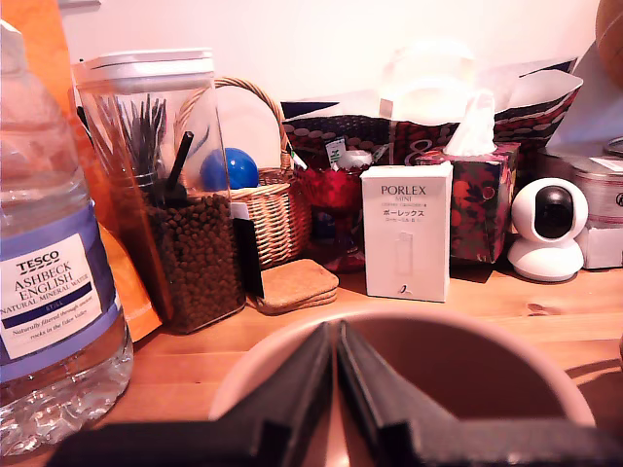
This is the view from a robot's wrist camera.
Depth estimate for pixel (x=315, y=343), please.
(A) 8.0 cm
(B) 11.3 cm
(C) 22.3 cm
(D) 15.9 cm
(B)
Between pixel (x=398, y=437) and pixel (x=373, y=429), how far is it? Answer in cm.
1.8 cm
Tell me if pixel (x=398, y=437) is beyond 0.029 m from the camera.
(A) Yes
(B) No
(A)
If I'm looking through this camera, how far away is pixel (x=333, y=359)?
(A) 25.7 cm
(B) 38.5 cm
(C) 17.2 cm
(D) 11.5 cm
(D)
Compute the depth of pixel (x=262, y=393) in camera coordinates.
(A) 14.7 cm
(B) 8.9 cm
(B)
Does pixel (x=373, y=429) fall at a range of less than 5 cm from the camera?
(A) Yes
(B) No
(B)
